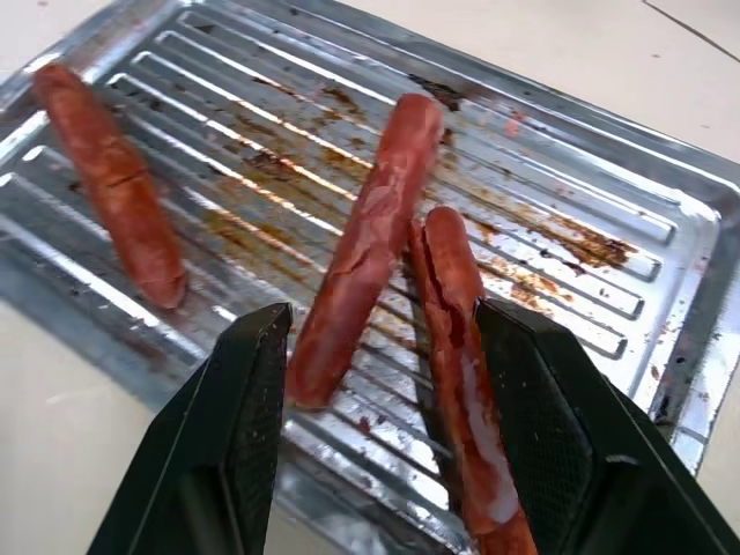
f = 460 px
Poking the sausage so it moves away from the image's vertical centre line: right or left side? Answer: Right.
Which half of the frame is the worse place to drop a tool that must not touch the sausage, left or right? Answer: Left.
